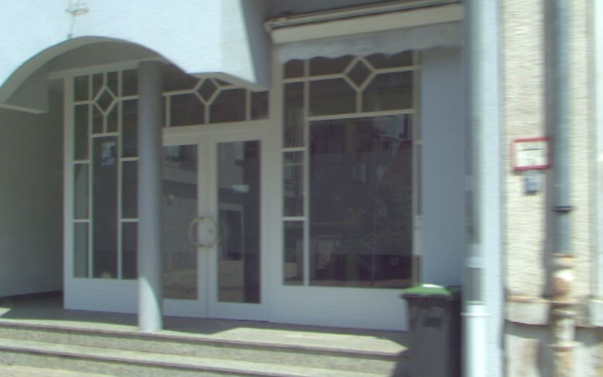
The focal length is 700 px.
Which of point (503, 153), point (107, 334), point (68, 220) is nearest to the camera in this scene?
point (503, 153)

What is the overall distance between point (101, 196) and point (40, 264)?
2.23 m

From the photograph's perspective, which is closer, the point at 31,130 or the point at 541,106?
the point at 541,106

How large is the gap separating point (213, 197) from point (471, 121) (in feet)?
12.7

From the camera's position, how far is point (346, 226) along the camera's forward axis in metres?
7.08

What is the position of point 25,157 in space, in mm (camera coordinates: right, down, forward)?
(-3893, -411, 10062)

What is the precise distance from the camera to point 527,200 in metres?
4.69

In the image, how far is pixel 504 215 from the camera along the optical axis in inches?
187

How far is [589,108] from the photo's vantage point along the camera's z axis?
4.51m

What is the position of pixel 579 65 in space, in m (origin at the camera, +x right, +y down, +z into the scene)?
(1.82, -0.77, 4.56)

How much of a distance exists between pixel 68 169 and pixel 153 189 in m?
2.41

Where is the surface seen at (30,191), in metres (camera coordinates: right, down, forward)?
(-3.86, 0.05, 10.12)

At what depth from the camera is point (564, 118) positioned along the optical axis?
14.6 feet

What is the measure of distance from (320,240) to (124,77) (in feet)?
10.7

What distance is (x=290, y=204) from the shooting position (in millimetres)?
7434

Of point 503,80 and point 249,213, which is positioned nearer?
point 503,80

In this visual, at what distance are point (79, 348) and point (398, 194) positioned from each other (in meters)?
3.55

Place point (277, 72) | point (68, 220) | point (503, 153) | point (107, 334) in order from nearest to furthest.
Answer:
1. point (503, 153)
2. point (107, 334)
3. point (277, 72)
4. point (68, 220)

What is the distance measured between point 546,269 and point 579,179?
606mm

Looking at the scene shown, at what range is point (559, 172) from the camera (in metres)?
4.43

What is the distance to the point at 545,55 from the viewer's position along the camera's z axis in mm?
4681

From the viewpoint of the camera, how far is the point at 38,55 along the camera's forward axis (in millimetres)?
6629

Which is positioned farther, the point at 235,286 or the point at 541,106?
the point at 235,286
